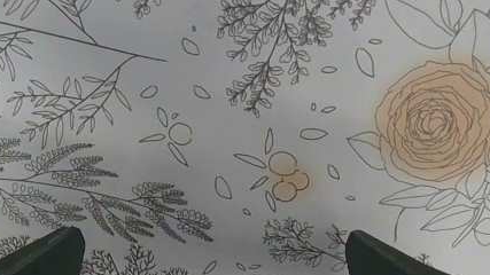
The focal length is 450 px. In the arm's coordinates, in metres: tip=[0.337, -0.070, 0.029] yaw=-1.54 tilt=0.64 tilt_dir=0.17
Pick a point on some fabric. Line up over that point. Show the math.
Fabric: pixel (219, 89)
Spot straight below the gripper: (215, 225)
Gap right in the image: about 0.001 m
Gap up in the image: about 0.048 m
Image right, in the arm's axes = (cos(yaw), sin(yaw)) = (cos(-1.54), sin(-1.54)) = (0.031, -1.000)
Image up, in the arm's axes = (-sin(yaw), cos(yaw)) = (1.000, 0.031)
Move = gap right * image right + gap up * image up = 0.001 * (0.031, -1.000) + 0.048 * (1.000, 0.031) = (0.048, 0.000) m
Target = tip + move = (0.337, -0.070) + (0.048, 0.000) = (0.385, -0.070) m
Distance to move = sqrt(0.048^2 + 0.000^2) = 0.048 m
Lined up to begin with (within 0.02 m)? 0.048 >= 0.02, so no
